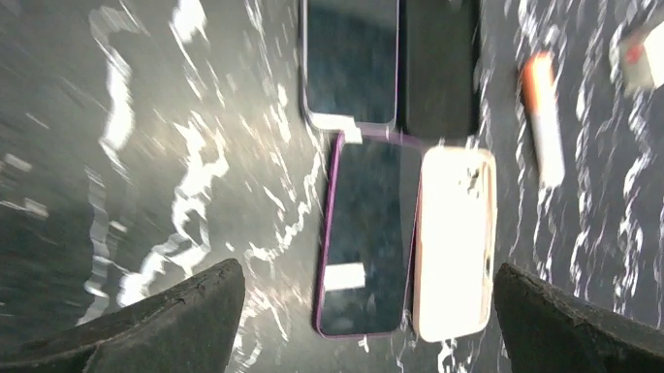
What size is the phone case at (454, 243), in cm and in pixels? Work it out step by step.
True size ≈ 15.9 cm
Edge pixels: (449, 338), (461, 148)
Apparent size = √((461 - 449)² + (338 - 148)²) = 190 px
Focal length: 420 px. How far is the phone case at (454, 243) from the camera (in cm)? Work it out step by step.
Depth = focal length × true size / apparent size = 420 × 15.9 / 190 = 35.1 cm
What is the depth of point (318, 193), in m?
0.287
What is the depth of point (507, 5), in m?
0.365
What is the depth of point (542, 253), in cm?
41.2
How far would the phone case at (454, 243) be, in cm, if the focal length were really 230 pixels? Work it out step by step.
Depth = focal length × true size / apparent size = 230 × 15.9 / 190 = 19.2 cm
